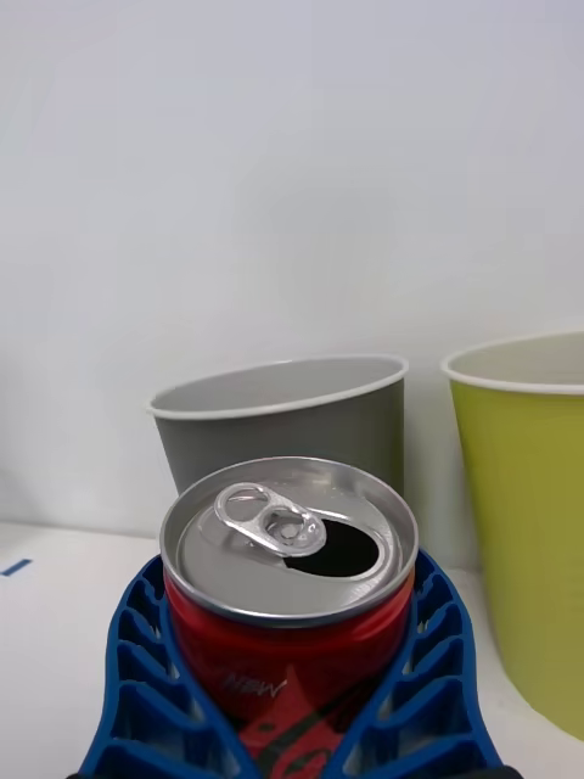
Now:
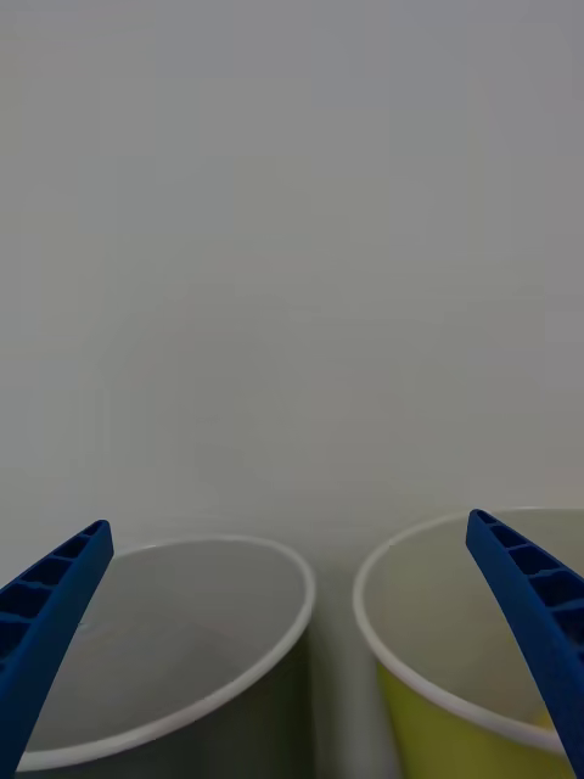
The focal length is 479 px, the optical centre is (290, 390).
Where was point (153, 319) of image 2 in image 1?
[283, 163]
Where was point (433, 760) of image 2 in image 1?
[491, 437]
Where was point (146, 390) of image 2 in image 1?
[275, 225]
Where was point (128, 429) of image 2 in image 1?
[259, 259]
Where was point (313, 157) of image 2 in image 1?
[427, 0]
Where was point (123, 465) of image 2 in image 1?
[254, 290]
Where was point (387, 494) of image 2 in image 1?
[473, 309]
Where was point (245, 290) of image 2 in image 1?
[360, 132]
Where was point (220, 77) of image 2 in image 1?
out of view
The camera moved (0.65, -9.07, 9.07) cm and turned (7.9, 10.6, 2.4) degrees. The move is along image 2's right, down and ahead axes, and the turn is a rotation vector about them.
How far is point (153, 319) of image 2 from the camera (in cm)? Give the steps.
In image 1: (283, 163)
Lens distortion: small
Corrected for the turn = (283, 163) rotated by (-7.9, -10.6, -2.4) degrees = (188, 238)
Disparity in y = 238 - 319 = -81 px
Pixels from centre = 238 - 390 = -152 px
Depth = (focal length · move down - pixels from centre · move ahead) / disparity = (479 · (-9.07) - (-152) · 9.07) / (-81) = (-4344.53 - (-1378.64)) / (-81) = -2965.89 / (-81) = 36.6 cm
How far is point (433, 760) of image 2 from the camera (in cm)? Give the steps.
In image 1: (491, 437)
Lens distortion: small
Corrected for the turn = (491, 437) rotated by (-7.9, -10.6, -2.4) degrees = (399, 494)
Disparity in y = 494 - 760 = -266 px
Pixels from centre = 494 - 390 = 104 px
Depth = (focal length · move down - pixels from centre · move ahead) / disparity = (479 · (-9.07) - 104 · 9.07) / (-266) = (-4344.53 - 943.28) / (-266) = -5287.81 / (-266) = 19.9 cm
